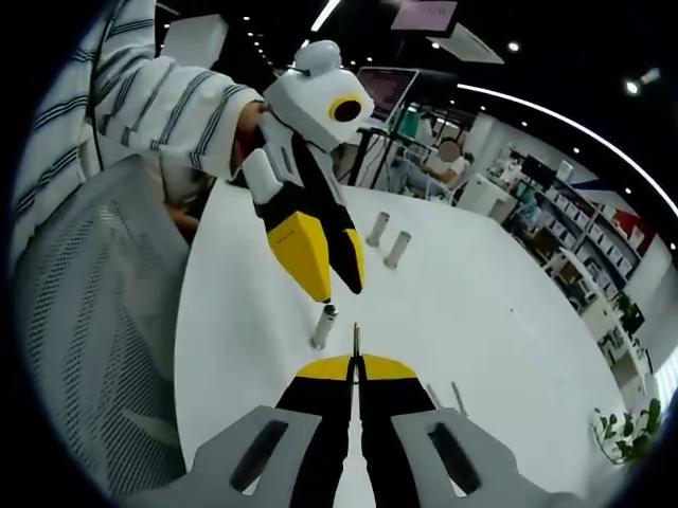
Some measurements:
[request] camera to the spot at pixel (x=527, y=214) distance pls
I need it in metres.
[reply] Around 2.965 m.
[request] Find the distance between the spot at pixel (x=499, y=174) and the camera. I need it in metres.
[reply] Estimated at 3.662 m.
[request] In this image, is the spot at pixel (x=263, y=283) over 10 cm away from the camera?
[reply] yep
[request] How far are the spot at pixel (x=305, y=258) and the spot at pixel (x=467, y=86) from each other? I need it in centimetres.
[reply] My estimate is 563.5 cm.
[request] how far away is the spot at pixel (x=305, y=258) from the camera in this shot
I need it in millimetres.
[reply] About 120 mm from the camera.
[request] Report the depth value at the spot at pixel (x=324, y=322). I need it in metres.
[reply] 0.197 m from the camera.
